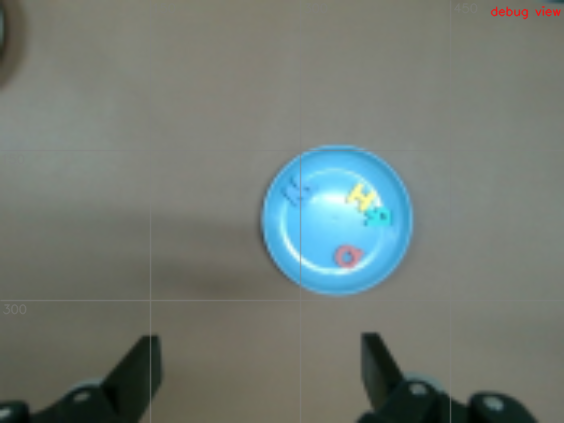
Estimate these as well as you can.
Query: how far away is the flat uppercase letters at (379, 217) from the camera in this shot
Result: 47.4 cm
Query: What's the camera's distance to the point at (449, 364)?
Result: 47.6 cm
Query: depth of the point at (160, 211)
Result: 48.0 cm
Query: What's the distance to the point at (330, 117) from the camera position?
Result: 47.3 cm
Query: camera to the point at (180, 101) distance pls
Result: 47.6 cm
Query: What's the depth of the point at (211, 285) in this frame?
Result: 48.1 cm
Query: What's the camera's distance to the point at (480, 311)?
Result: 47.4 cm
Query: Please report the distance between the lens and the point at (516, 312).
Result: 47.2 cm
